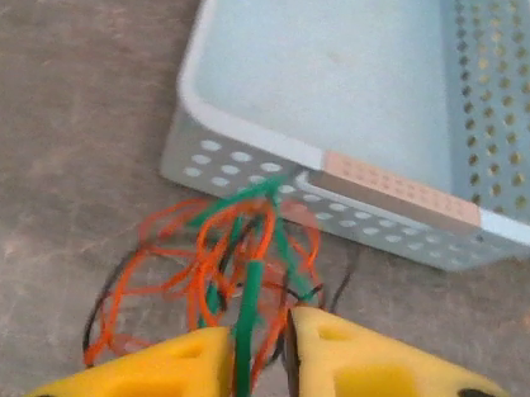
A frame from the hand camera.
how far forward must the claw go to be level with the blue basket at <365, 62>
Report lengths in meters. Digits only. 0.29
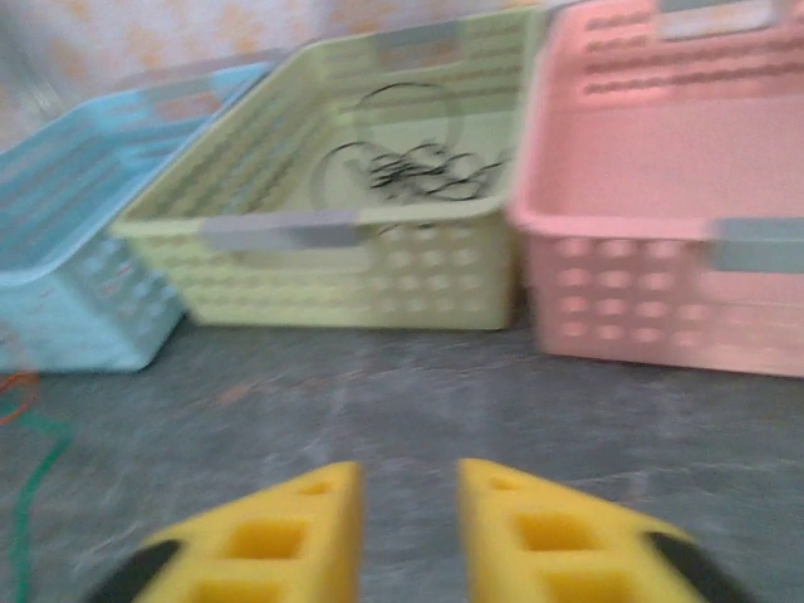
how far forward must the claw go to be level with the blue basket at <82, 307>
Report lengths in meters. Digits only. 0.15
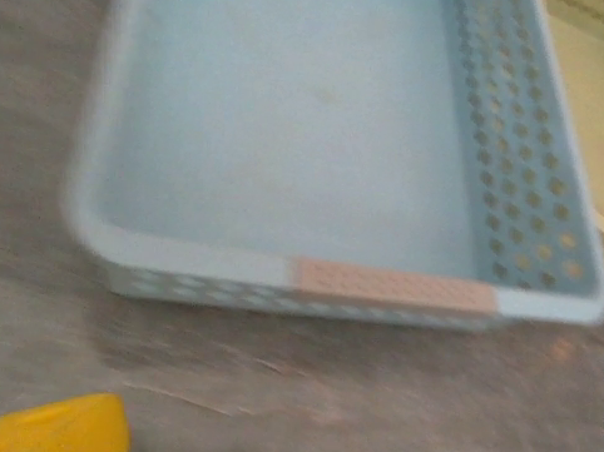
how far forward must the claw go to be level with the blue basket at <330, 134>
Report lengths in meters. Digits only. 0.21
